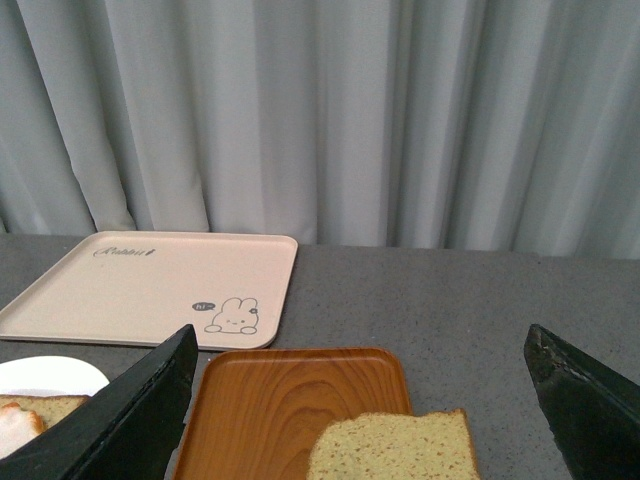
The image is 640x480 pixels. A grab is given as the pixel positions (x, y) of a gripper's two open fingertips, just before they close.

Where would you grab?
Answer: [[317, 365], [326, 347]]

